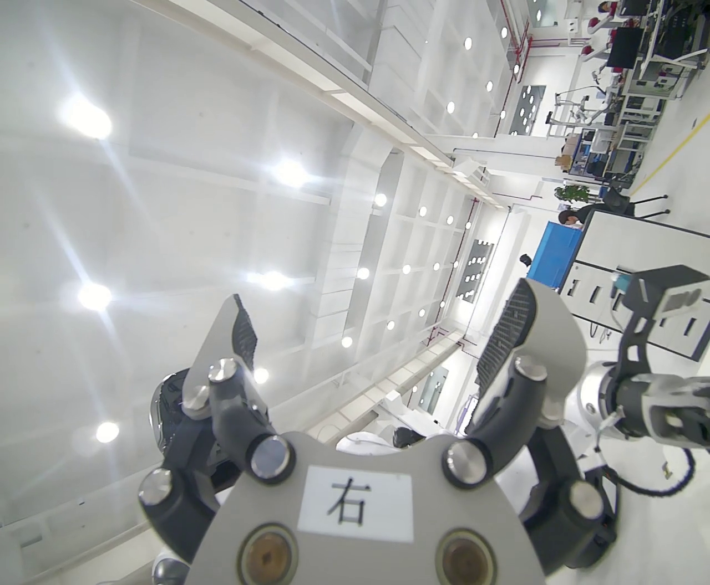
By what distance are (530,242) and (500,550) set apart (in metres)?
8.401

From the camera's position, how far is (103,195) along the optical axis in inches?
87.17

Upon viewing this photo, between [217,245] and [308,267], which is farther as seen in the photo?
[308,267]

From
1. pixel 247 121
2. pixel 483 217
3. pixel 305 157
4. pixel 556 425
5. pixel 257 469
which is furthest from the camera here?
pixel 483 217

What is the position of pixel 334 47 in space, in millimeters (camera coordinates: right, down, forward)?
(-299, -2964, 3254)

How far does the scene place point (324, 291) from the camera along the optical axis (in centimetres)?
445.2

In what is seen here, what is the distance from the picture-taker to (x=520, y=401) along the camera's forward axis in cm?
7.8

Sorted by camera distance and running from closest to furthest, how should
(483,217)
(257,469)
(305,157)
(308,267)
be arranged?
(257,469) → (305,157) → (308,267) → (483,217)

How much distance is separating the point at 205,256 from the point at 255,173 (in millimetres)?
1156

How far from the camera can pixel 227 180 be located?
2.853m

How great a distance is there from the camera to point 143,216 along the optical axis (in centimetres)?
247.2

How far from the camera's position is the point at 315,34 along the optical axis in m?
3.045

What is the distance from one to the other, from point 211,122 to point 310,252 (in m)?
2.156

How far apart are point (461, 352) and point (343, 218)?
583.8cm

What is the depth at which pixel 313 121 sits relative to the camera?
3522 mm

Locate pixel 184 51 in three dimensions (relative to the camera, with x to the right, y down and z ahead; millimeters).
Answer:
(-1609, -2109, 2261)

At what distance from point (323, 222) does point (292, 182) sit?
34.93 inches

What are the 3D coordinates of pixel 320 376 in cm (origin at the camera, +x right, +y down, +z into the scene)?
(-73.5, 197.5, 527.7)

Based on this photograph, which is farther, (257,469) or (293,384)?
(293,384)

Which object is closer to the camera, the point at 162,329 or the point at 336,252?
the point at 162,329

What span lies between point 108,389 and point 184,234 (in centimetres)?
194.2

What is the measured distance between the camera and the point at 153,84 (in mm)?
2193

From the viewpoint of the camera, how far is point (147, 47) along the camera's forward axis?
2076 millimetres
